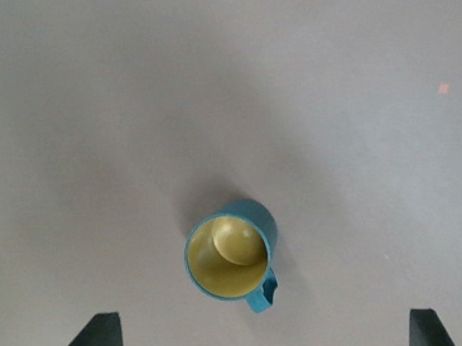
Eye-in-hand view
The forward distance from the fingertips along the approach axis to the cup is 14.3 inches.
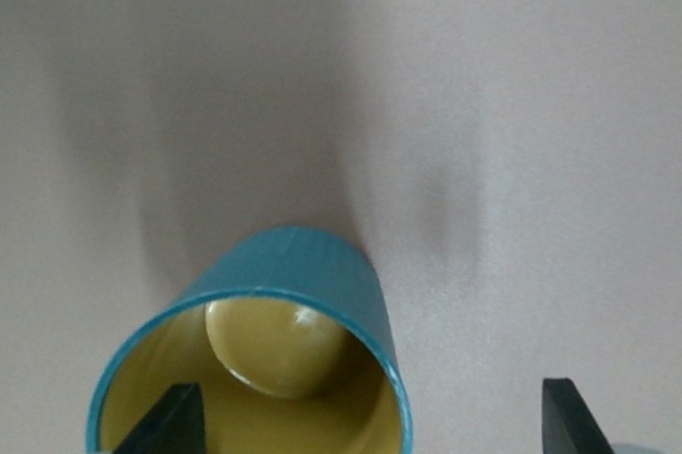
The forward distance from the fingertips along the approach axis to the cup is 2.6 inches.
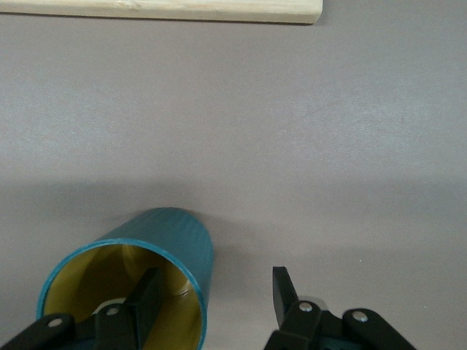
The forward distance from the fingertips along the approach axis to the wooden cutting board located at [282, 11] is 2.2 inches.
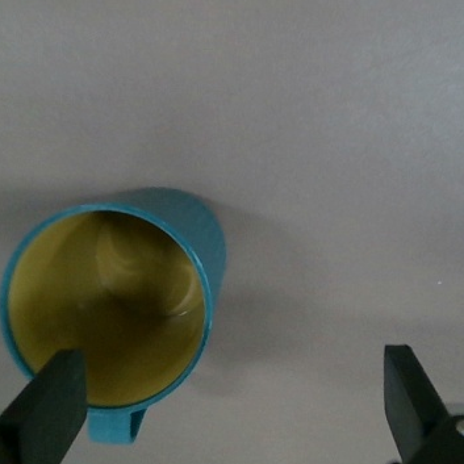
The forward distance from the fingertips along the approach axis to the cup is 4.7 inches.
